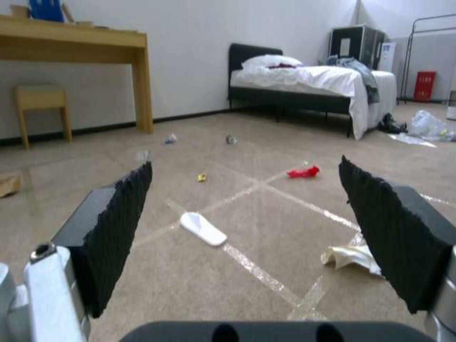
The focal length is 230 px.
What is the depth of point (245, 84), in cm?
366.0
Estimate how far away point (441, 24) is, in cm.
531.3
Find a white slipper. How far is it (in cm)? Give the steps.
Position in the image: (194, 222)
Opposite edges: (198, 236), (207, 221)
Size in pixels = √((207 − 198)² + (236 − 221)²) = 17 px
Physical size ≈ 8.3 cm
Depth = focal length × physical size / size in pixels = 230 × 8.3 / 17 = 112.3 cm
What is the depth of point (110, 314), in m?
0.69
